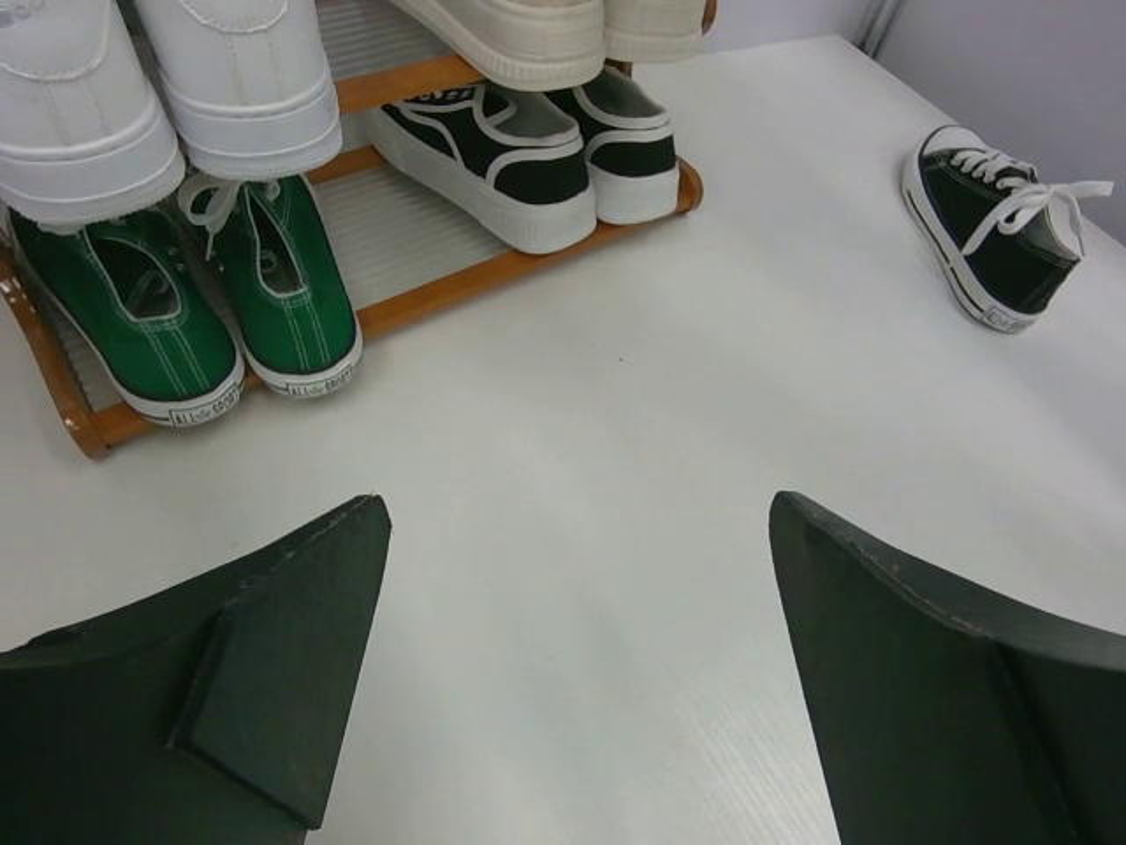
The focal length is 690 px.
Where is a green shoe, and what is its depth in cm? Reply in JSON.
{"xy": [118, 280], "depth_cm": 37.5}
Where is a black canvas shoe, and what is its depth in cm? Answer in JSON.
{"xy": [979, 203], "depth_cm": 59.5}
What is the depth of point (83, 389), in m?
0.411
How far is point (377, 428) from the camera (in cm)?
43.9
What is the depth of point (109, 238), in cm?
38.2
